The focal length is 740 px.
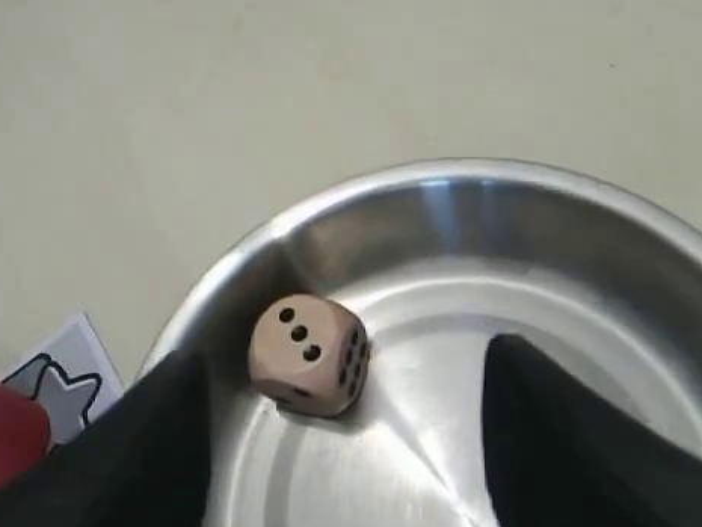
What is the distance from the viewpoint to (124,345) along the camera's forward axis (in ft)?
0.903

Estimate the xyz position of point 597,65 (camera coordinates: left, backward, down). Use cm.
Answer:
(-9.4, -28.8, -7.6)

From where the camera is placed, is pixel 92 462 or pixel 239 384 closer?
pixel 92 462

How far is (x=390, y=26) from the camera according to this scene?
0.325 m

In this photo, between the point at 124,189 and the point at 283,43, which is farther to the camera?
the point at 283,43

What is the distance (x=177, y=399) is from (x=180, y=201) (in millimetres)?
214

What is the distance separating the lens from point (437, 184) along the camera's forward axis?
22.8 centimetres

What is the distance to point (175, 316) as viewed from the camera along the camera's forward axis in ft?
0.729

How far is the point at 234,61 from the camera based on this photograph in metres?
0.336

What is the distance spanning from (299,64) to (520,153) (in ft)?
0.358

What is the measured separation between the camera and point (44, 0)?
39.3 cm

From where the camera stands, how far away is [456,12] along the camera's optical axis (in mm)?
320

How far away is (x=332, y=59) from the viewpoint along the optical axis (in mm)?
323

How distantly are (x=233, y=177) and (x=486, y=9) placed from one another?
13.0 centimetres

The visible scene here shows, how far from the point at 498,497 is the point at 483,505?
113 mm

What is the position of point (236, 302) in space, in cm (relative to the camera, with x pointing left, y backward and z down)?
(3.6, -23.1, 1.2)

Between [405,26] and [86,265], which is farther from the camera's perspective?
[405,26]

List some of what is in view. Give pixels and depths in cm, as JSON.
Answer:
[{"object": "die", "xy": [310, 355], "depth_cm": 22.8}]
